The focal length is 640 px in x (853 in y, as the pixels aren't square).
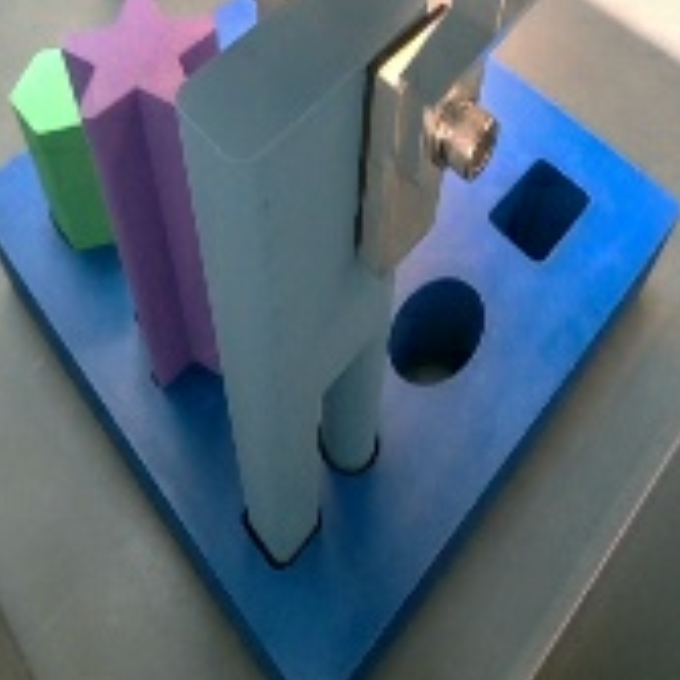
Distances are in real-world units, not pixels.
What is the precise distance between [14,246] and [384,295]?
0.581ft

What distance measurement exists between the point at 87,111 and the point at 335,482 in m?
0.122

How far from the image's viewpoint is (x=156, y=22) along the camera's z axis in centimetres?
17.3

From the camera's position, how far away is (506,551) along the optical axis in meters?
0.268

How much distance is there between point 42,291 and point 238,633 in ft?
0.429

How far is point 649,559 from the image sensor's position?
9.21 inches

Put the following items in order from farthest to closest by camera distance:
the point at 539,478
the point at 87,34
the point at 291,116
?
the point at 539,478
the point at 87,34
the point at 291,116

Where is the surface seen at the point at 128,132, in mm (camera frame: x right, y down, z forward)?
(-56, -41, 166)

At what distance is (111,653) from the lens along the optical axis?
24.5cm

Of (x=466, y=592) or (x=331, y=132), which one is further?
(x=466, y=592)

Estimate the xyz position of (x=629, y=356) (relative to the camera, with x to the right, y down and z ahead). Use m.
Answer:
(0.138, 0.006, 0.311)

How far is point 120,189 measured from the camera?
0.568 feet

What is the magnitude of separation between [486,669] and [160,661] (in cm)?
12.5

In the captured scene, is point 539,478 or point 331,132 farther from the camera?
point 539,478

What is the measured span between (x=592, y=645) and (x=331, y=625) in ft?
0.301

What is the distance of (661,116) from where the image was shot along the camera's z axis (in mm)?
385

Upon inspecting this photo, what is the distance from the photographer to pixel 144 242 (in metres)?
0.190

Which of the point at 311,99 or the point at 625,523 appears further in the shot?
the point at 625,523

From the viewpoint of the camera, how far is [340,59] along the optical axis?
117mm

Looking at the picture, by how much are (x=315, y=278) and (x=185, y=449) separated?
4.25 inches

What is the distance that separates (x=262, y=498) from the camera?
0.628ft

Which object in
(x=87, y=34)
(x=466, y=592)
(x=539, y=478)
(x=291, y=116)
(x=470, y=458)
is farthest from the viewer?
(x=539, y=478)

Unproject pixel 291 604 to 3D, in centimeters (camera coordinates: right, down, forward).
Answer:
(-1.6, 6.4, 20.7)
